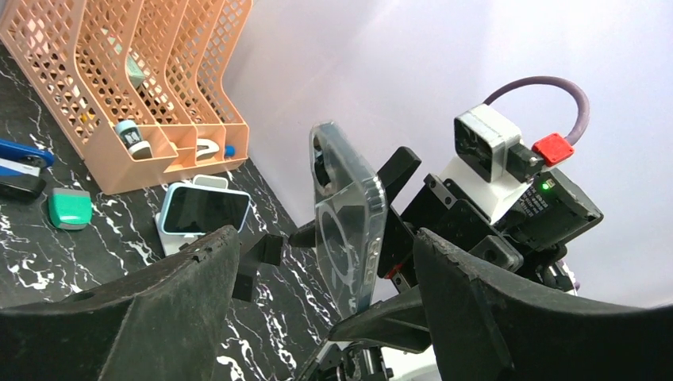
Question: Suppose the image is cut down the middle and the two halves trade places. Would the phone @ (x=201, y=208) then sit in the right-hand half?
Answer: Yes.

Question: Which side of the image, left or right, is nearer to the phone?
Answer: Left.

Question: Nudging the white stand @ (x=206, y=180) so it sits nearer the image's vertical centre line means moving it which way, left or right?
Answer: Right.

